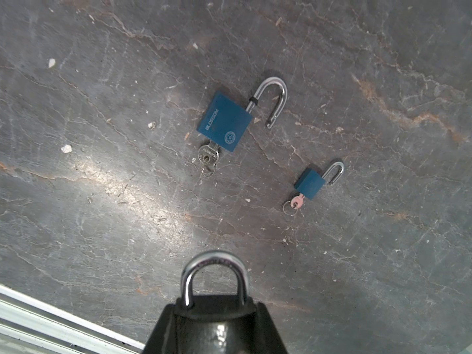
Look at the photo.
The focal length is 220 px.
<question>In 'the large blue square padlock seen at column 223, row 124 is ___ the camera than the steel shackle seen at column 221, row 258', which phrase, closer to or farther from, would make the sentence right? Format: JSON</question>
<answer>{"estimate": "farther from"}</answer>
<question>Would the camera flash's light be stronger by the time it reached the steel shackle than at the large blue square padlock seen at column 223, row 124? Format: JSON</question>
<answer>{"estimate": "yes"}</answer>
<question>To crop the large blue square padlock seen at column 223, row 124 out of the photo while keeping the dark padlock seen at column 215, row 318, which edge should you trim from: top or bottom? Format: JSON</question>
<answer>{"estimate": "top"}</answer>
